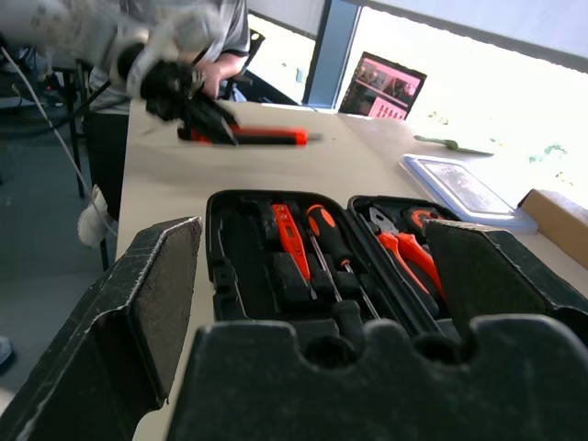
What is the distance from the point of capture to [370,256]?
1.048 ft

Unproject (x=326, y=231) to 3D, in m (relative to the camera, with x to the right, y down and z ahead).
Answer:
(0.036, 0.015, 0.348)

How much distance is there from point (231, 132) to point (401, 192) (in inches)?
10.17

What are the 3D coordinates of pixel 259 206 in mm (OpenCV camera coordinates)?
(-29, -10, 360)

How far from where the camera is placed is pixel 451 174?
0.594 m

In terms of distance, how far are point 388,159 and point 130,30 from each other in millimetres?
430

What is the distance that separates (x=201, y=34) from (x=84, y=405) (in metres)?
0.413

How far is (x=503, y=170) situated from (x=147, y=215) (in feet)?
2.280

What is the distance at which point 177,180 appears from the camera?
1.336 ft

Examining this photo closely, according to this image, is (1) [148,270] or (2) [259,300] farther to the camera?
(2) [259,300]

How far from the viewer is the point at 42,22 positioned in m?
0.333

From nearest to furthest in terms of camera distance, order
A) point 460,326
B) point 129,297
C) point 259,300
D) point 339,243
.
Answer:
point 129,297 < point 460,326 < point 259,300 < point 339,243

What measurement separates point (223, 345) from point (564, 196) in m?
0.653

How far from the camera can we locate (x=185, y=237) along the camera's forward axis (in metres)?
0.090

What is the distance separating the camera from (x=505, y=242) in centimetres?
7.3

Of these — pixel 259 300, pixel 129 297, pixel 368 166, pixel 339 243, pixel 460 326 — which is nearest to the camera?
pixel 129 297

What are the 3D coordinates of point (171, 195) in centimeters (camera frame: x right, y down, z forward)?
(-12.7, -2.2, 39.1)

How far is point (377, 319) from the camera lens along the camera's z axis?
0.900ft

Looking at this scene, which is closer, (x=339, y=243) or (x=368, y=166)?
(x=339, y=243)

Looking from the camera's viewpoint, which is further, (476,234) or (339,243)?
(339,243)

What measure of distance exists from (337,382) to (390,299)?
25.7cm

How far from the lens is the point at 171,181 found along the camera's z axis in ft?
1.325

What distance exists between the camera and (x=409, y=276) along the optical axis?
307mm
